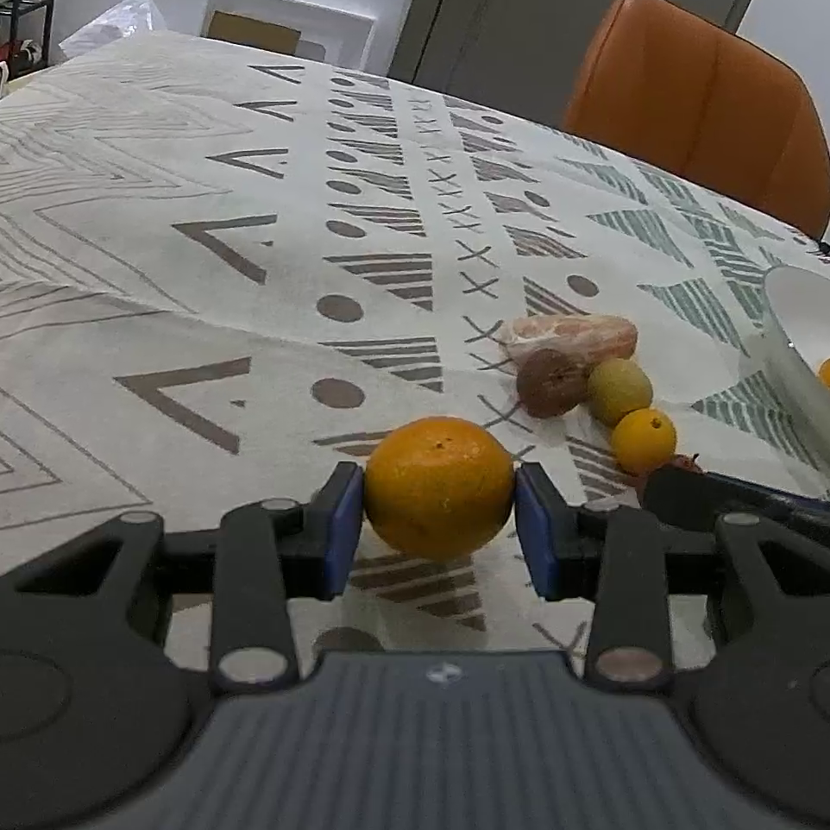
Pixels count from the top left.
The displacement taking the white plate at (815, 323) to the yellow lemon-like fruit at (643, 440), expressed in the camera's left/right, up/down and forward/back, is 0.171 m to the left, 0.042 m down and 0.148 m back.
Distance to the camera of the brownish round fruit at (551, 381), compared with the white plate at (815, 323): closer.
Left/right direction to push the brownish round fruit at (551, 381) to the white plate at (815, 323): right.
Relative to the orange at (437, 487), the white plate at (815, 323) in camera depth is farther.
The white plate at (815, 323) is placed, relative to the orange at (437, 487), to the right in this shot.
In this shot, the vertical image direction of the orange at (437, 487) with respect to the white plate at (815, 323) is down.
